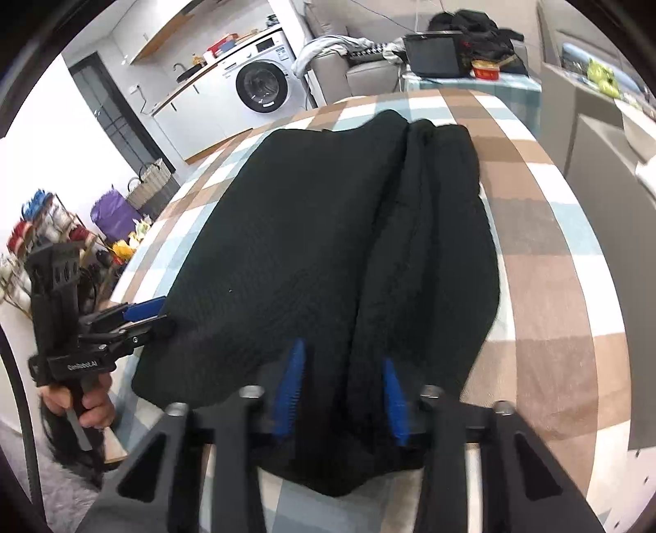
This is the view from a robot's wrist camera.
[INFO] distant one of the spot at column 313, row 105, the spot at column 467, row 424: The spot at column 313, row 105.
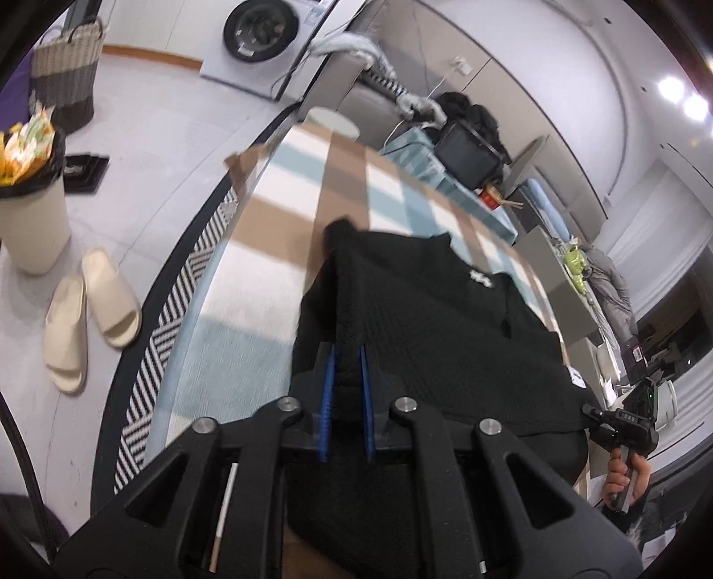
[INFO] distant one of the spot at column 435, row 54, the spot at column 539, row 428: The spot at column 435, row 54.
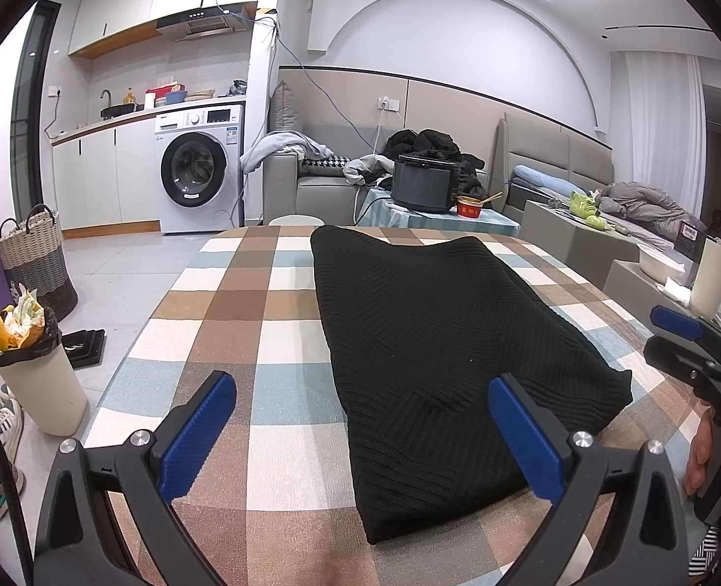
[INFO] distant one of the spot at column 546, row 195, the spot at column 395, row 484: The spot at column 546, row 195.
